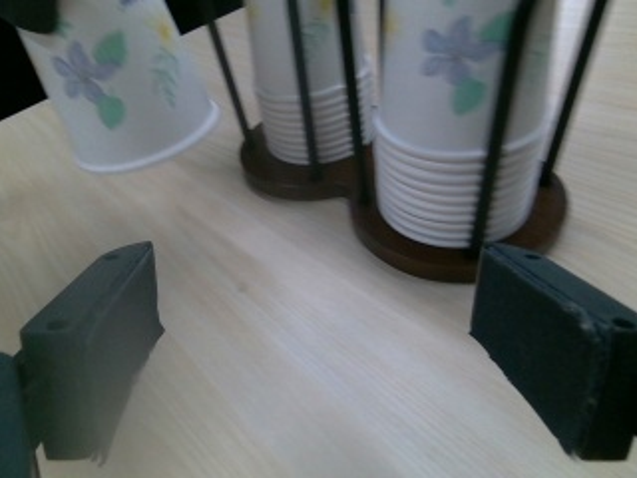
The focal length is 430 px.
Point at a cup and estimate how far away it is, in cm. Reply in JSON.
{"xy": [128, 94], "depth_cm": 16.8}
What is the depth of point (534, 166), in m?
0.183
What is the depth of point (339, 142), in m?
0.259
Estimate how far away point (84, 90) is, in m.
0.166
